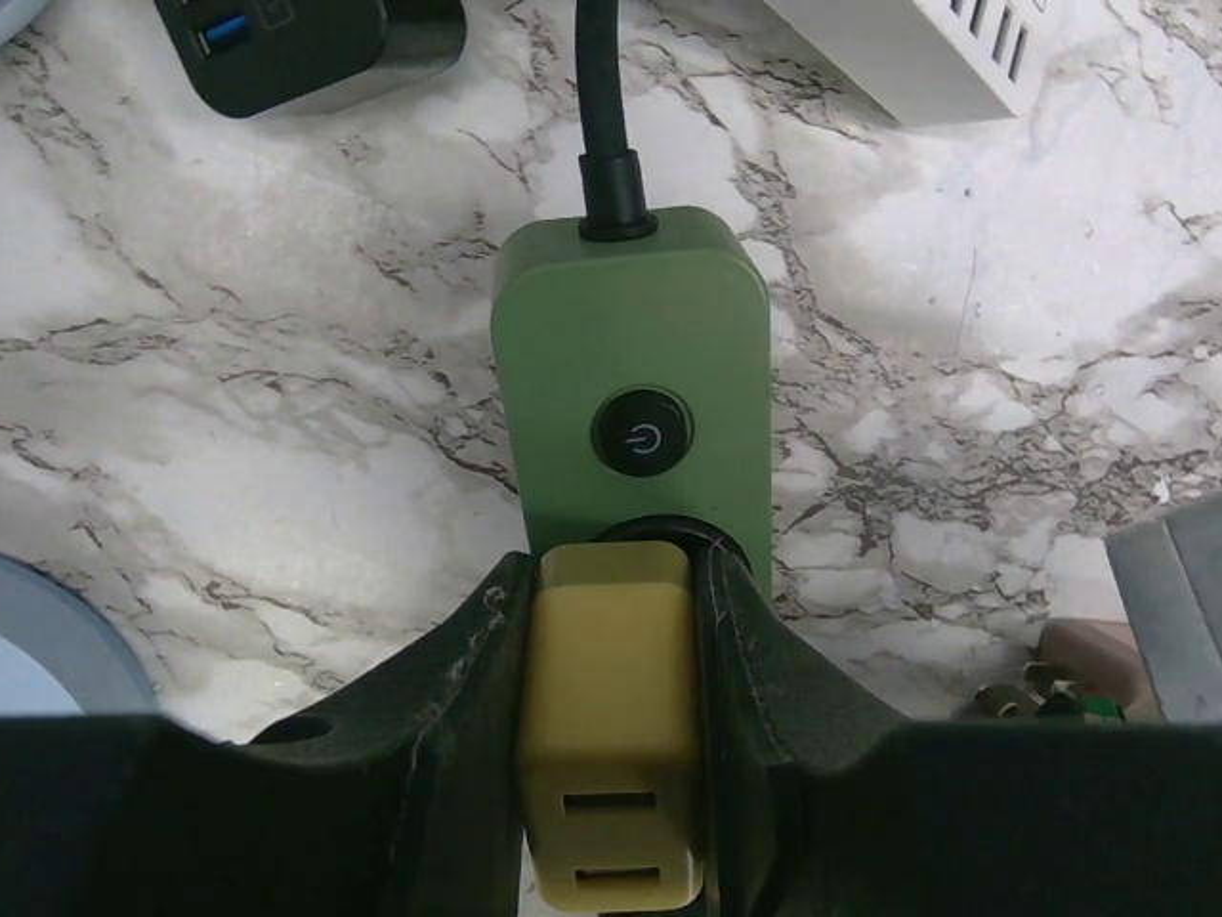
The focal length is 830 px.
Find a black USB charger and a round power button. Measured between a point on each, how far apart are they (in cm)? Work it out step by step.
Black USB charger: pixel (304, 41), depth ~ 15.6 cm
Round power button: pixel (644, 434), depth ~ 13.9 cm
Offset across the image ~ 10.0 cm
Depth offset = 15.6 - 13.9 = 1.7 cm
Total distance = sqrt(offset across the image**2 + depth offset**2) = sqrt(10.0**2 + 1.7**2) = 10.1 cm
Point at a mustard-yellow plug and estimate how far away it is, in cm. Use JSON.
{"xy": [606, 744], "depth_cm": 10.2}
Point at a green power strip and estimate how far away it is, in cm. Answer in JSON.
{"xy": [629, 365], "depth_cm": 13.5}
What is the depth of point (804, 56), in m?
0.218
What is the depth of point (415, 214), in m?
0.205
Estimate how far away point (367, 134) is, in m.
0.198
